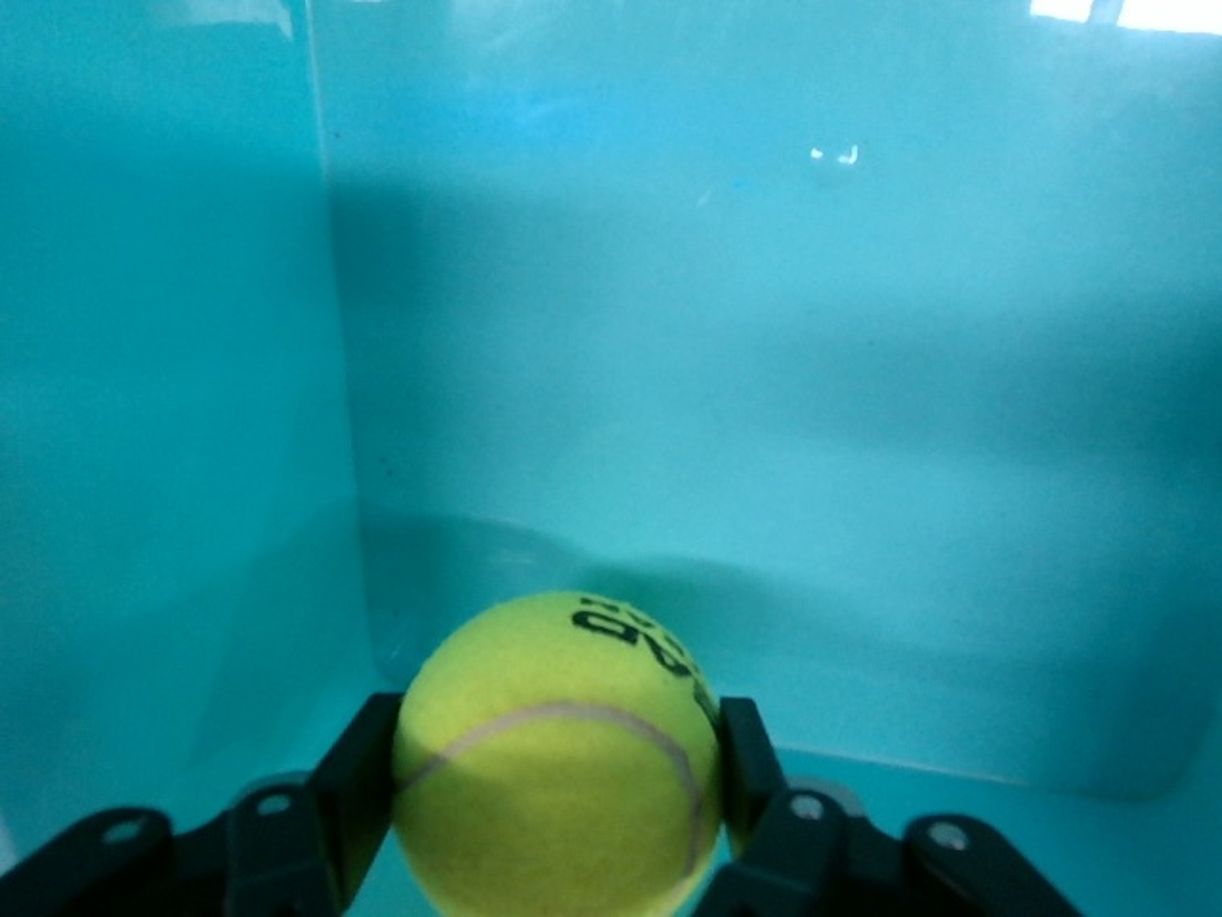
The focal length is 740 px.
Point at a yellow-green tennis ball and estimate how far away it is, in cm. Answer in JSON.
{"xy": [558, 763], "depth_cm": 12.1}
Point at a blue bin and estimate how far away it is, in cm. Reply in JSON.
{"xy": [787, 325], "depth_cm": 16.1}
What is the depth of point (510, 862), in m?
0.12
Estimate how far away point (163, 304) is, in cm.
12.8
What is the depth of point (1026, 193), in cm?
14.4
